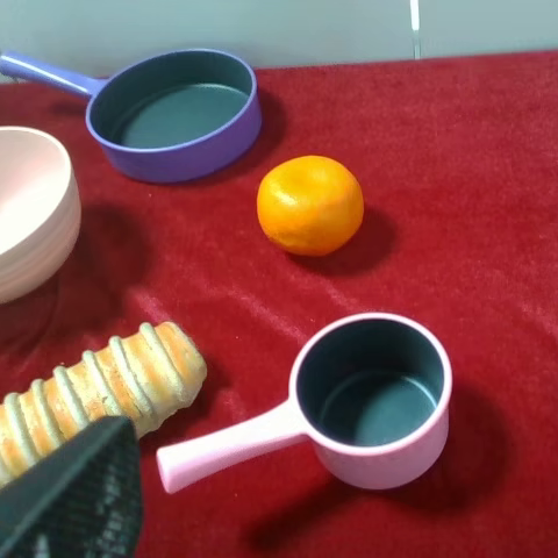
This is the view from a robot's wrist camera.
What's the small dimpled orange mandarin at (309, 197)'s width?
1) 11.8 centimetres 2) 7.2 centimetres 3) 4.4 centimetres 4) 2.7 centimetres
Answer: 2
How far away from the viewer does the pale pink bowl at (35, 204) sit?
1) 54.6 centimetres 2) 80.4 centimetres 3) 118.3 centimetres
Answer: 1
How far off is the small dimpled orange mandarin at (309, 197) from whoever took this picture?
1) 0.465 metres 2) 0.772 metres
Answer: 1
